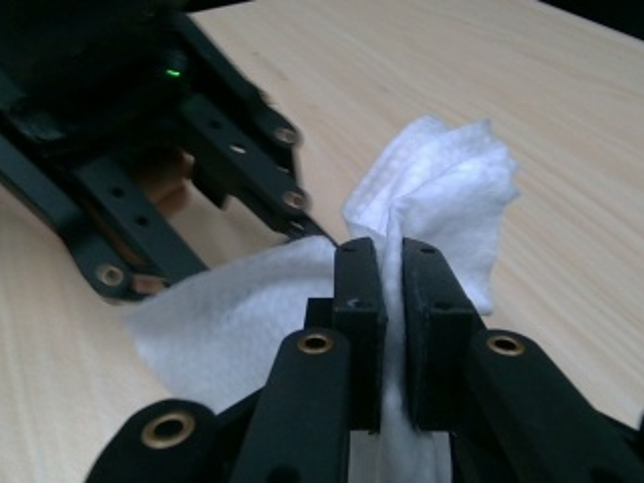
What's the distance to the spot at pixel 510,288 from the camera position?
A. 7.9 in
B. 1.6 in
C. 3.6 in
A
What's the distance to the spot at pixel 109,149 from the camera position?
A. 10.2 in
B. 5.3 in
B
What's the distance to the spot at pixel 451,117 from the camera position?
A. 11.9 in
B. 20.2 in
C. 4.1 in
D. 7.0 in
A
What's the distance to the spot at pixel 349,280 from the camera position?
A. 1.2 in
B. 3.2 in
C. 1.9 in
B
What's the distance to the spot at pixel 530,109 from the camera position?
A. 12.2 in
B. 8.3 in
A
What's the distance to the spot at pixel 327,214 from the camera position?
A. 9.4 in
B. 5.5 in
A
